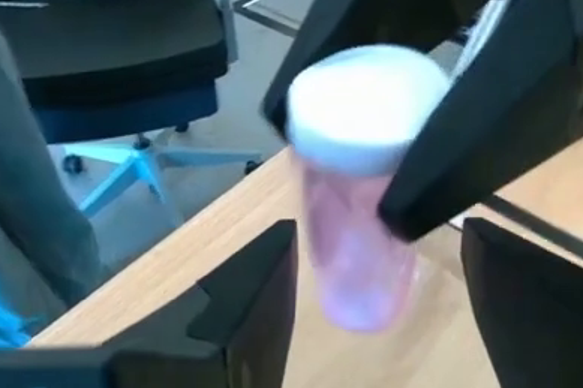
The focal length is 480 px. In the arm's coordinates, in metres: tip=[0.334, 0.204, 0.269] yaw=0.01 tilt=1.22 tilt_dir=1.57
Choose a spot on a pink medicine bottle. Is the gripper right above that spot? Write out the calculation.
Pink medicine bottle: pixel (364, 96)
Where the gripper would land: (386, 240)
Offset right in the image ≈ -0.007 m
Offset up in the image ≈ -0.006 m, ignoring height (the point only appears above the landing spot because of the viewpoint)
Image right, in the arm's axes = (cos(yaw), sin(yaw)) = (cos(0.01), sin(0.01)) = (1.000, 0.010)
Image up, in the arm's axes = (-sin(yaw), cos(yaw)) = (-0.010, 1.000)
Move = offset right · image right + offset up · image up = -0.007 · (1.000, 0.010) + (-0.006) · (-0.010, 1.000) = (-0.007, -0.006) m
Target = tip + move = (0.334, 0.204) + (-0.007, -0.006) = (0.327, 0.198) m
Distance to move = √((-0.007)² + (-0.006)²) = 0.009 m
Lined up (within 0.02 m)? 0.009 < 0.02, so yes
